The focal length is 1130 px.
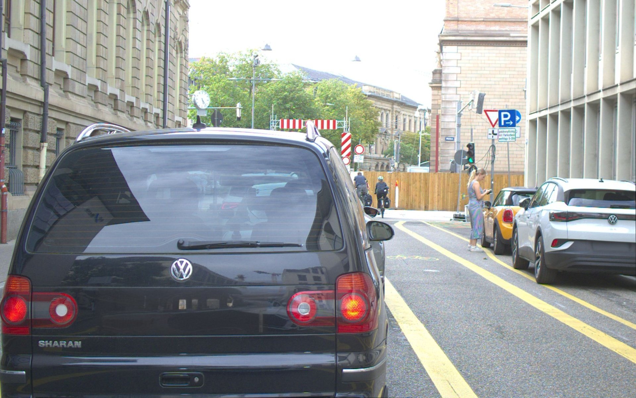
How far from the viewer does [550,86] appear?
42678 mm

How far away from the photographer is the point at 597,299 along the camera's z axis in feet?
50.5

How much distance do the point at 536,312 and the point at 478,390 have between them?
209 inches

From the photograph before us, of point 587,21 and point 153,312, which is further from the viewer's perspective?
point 587,21

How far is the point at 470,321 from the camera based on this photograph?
12253mm

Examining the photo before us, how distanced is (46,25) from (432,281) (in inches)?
496

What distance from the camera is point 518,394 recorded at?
320 inches

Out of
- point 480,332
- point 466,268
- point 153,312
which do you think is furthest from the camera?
point 466,268

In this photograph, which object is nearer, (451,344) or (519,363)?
(519,363)

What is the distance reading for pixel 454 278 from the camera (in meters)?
17.6

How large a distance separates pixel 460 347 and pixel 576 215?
22.3 ft

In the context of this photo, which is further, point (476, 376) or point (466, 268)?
point (466, 268)

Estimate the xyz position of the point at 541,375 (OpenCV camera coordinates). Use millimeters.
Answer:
(1805, 1432, 9079)

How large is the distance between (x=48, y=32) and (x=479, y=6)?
139 feet

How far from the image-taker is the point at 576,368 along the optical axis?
9385mm

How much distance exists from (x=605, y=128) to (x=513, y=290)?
20.1m

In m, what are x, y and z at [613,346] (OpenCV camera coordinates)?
(2.83, 1.43, 10.80)

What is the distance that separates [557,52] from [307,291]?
3939 centimetres

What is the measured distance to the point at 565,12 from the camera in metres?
40.7

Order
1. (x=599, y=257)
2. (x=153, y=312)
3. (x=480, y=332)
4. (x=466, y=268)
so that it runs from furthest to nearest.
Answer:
(x=466, y=268)
(x=599, y=257)
(x=480, y=332)
(x=153, y=312)

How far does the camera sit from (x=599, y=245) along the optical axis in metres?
16.4

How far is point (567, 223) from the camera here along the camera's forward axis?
54.3 ft

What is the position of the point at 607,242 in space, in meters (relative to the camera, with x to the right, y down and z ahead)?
(4.19, 0.68, 16.31)
